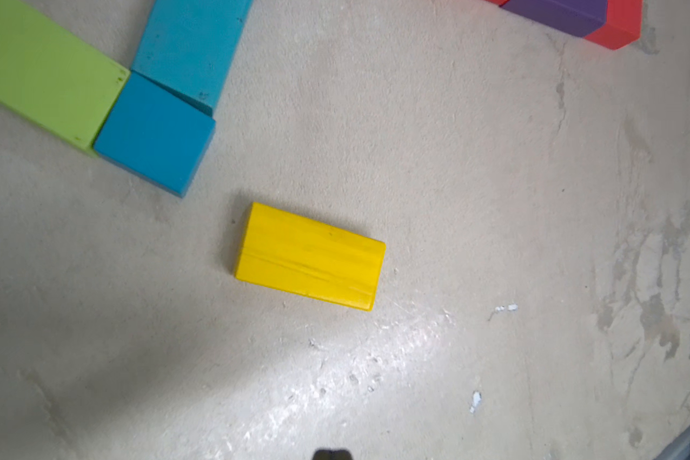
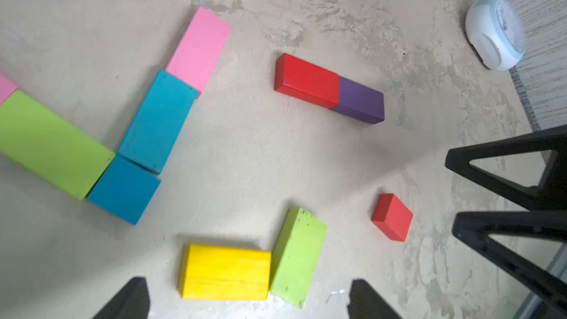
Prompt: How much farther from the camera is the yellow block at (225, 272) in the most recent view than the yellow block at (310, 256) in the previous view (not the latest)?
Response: 1.1 inches

